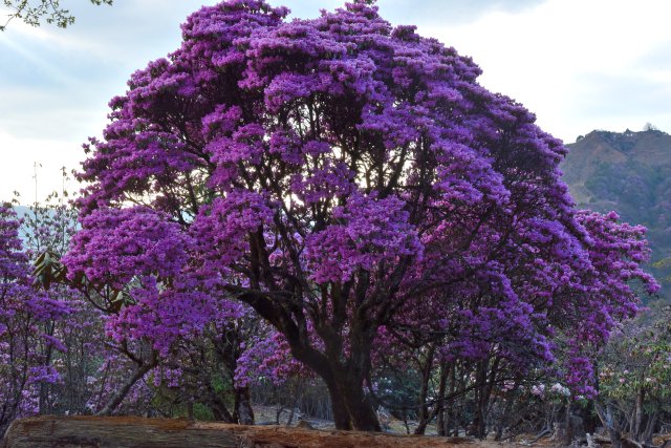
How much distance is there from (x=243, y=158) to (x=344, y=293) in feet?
11.5

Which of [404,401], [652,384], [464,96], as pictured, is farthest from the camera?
[404,401]

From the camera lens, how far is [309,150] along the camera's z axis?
1039cm

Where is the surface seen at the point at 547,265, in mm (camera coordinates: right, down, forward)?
(4295, 848, 12281)

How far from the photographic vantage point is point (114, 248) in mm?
9023

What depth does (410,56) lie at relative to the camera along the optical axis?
1112 cm

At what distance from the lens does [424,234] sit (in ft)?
44.1

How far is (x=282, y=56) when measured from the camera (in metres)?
10.3

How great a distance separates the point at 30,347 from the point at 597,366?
707 inches

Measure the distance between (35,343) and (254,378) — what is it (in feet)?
22.8

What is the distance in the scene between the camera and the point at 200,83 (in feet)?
37.1

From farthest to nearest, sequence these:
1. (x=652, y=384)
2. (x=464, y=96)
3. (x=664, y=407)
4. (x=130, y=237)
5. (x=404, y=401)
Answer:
(x=404, y=401)
(x=664, y=407)
(x=652, y=384)
(x=464, y=96)
(x=130, y=237)

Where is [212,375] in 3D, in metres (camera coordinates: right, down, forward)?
(-3.36, 4.12, 16.55)

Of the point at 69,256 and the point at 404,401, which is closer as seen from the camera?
the point at 69,256

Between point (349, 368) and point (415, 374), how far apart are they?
78.5 ft

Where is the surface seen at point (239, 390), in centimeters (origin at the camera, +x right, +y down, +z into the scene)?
(-256, 445, 1619)

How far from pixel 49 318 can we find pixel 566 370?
1295 cm

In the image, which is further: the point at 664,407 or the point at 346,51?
the point at 664,407

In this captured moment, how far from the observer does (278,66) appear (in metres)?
10.4

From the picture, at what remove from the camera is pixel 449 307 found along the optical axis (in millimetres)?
13594

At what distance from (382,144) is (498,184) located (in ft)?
7.08

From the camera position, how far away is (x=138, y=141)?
426 inches
